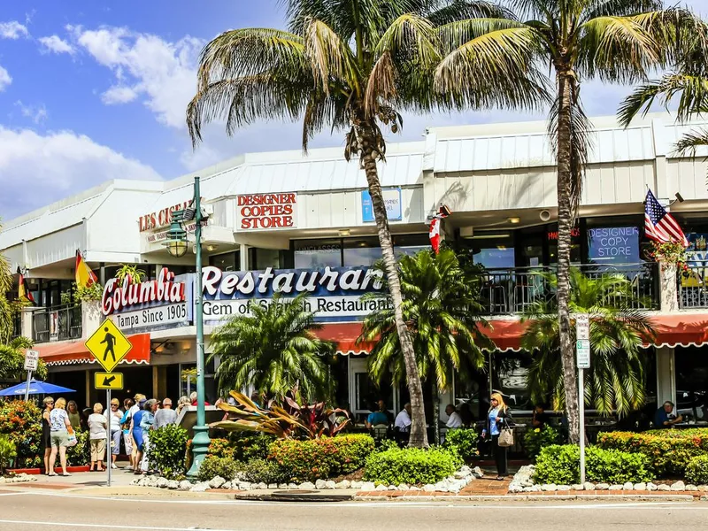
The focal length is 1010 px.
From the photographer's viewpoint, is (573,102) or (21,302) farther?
(21,302)

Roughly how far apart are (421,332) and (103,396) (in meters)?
16.9

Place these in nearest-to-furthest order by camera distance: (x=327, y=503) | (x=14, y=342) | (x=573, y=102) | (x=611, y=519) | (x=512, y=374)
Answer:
(x=611, y=519)
(x=327, y=503)
(x=573, y=102)
(x=512, y=374)
(x=14, y=342)

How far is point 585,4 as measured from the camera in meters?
17.7

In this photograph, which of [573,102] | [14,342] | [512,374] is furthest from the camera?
[14,342]

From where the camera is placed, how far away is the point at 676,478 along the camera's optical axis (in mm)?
16297

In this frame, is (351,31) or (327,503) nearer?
(327,503)

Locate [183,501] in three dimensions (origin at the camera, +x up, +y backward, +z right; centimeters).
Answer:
(-381, -1633, -275)

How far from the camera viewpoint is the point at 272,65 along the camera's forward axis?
19.7 meters

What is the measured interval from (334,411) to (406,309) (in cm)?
263

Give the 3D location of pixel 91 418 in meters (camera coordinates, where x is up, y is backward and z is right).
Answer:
(-3.52, -23.28, -6.05)

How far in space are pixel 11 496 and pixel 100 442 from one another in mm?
5535

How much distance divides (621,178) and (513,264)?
163 inches

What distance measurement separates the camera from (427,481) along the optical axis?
1680 centimetres

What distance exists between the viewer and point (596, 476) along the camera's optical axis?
16.2 metres

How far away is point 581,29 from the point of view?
17.8 m

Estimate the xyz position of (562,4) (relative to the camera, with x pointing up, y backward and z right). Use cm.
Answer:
(454, -1758, 363)

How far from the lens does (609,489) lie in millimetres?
15859

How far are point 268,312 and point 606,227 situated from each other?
8.75 meters

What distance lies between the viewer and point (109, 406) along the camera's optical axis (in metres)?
19.2

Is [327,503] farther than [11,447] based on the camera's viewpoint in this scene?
No

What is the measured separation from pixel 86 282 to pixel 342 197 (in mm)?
8766

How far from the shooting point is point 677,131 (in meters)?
23.1
